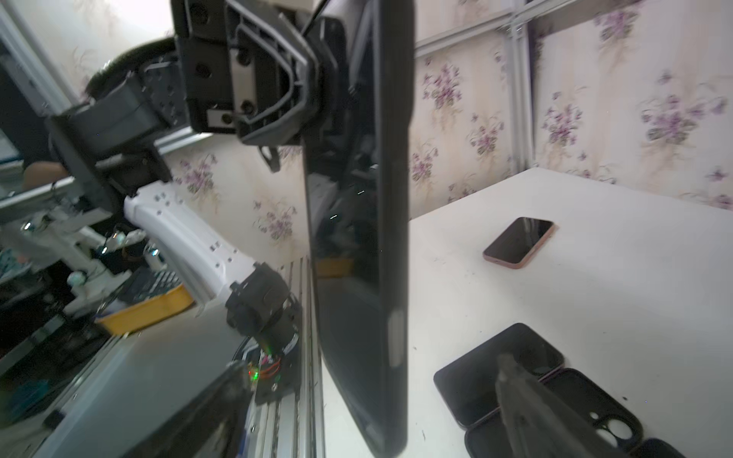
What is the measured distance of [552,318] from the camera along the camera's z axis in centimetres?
35.5

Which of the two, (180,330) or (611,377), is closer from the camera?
(611,377)

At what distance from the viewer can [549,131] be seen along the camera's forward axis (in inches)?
28.75

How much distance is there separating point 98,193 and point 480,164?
2.853ft

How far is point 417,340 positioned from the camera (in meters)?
0.398

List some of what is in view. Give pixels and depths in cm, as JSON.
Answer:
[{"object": "pink-rimmed phone", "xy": [517, 242], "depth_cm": 50.2}, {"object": "phone case", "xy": [576, 395], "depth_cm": 27.0}]

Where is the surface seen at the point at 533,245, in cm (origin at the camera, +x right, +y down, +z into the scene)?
(30.6, 3.1, 47.9)

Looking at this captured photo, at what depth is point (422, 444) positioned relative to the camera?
0.284 m

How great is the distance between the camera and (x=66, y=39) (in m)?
0.502

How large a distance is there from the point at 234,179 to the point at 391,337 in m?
0.701

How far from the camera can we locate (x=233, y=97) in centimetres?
13.8

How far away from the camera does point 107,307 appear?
674mm

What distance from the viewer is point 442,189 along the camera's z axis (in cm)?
81.1

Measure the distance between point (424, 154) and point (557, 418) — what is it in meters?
0.746

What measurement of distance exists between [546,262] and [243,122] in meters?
0.499

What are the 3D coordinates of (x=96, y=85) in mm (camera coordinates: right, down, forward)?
(-303, -147, 284)

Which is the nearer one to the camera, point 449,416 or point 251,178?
point 449,416

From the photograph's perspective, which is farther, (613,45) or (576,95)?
(576,95)
